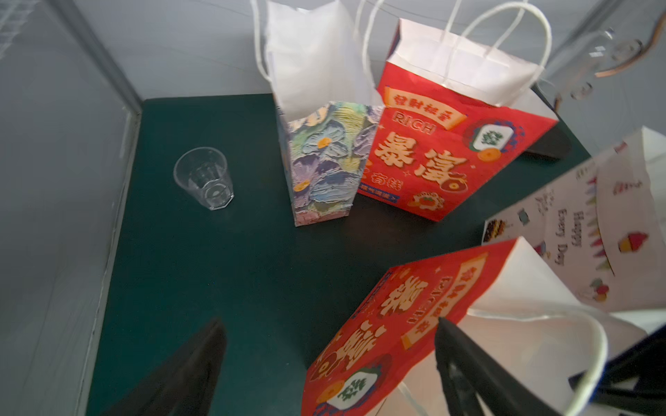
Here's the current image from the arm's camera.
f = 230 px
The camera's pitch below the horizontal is 63 deg.
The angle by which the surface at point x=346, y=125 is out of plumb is 0 deg.
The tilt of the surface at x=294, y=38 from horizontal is 87 deg.
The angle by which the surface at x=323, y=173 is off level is 86 deg.
